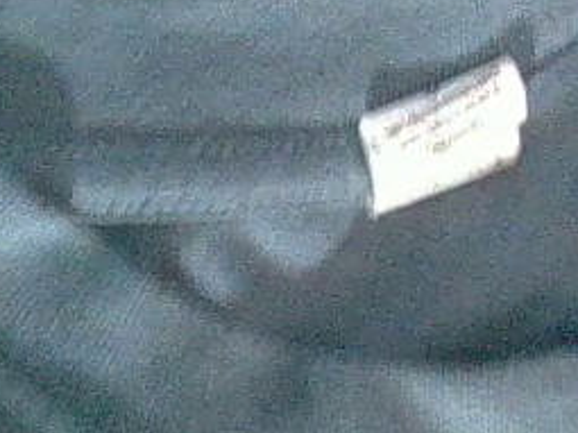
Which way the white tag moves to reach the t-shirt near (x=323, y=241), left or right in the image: left.
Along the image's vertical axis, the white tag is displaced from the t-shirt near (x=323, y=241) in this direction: up.
